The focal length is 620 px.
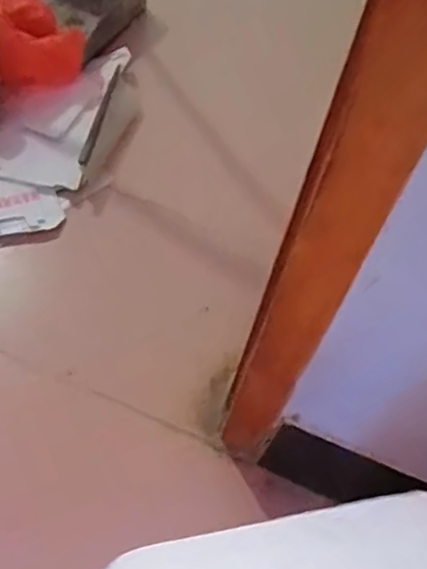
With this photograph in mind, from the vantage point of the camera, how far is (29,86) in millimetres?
883

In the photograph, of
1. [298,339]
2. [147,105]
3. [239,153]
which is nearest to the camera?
[298,339]

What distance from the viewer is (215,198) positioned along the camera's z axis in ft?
4.264

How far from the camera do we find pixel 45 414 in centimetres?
67.1

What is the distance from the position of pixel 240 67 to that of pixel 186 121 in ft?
0.432

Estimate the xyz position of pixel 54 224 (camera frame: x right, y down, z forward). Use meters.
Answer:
(-0.205, -0.077, 0.801)

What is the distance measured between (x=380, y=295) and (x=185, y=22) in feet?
2.466

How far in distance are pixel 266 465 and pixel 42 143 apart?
0.526m

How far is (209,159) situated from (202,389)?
65.2 cm

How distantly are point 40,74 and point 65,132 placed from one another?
0.300 ft

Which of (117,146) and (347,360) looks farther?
(117,146)

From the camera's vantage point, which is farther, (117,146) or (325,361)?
(117,146)

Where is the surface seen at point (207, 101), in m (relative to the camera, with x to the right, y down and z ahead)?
(-0.014, -0.329, 1.178)

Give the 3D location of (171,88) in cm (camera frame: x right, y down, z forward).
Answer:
(-7.7, -34.2, 114.0)

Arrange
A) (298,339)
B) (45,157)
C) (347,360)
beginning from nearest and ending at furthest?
(298,339) → (347,360) → (45,157)

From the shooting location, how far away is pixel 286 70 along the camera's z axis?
4.028 feet

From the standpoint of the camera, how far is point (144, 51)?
1.058m

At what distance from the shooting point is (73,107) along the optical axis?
887 mm

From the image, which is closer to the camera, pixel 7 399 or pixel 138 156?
pixel 7 399

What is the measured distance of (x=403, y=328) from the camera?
1.629ft

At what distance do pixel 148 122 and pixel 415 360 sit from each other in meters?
0.793

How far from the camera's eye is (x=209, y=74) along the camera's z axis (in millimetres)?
1154

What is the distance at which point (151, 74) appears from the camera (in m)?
1.098
